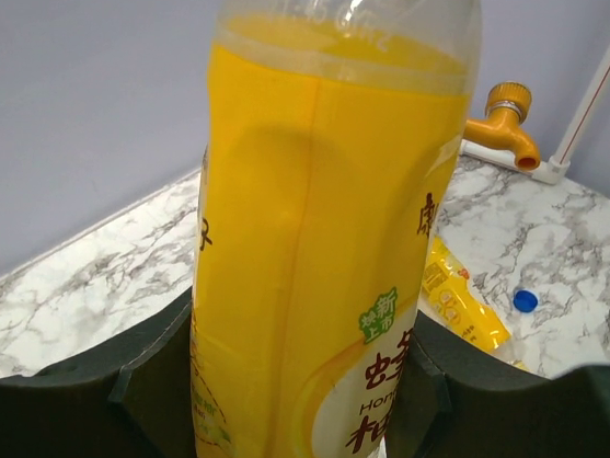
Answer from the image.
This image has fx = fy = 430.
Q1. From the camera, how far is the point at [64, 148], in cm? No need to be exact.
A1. approximately 62cm

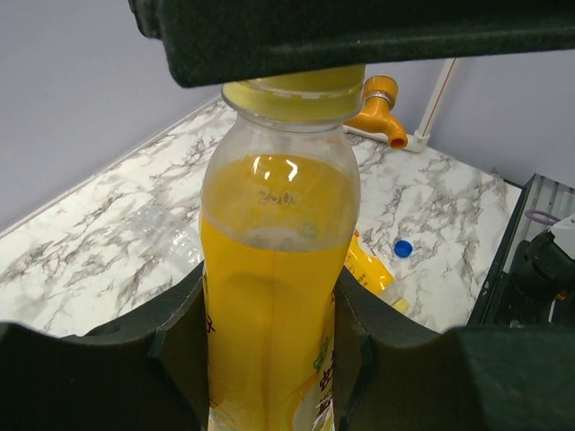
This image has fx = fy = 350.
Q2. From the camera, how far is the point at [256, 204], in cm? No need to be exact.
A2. approximately 8cm

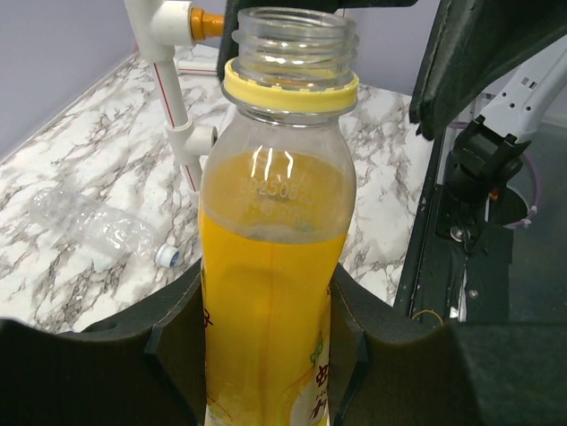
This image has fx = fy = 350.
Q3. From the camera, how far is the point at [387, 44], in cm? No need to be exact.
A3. approximately 75cm

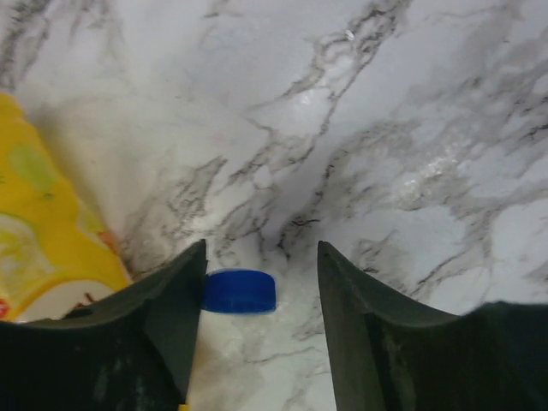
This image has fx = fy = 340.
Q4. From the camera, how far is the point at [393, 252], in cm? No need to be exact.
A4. approximately 16cm

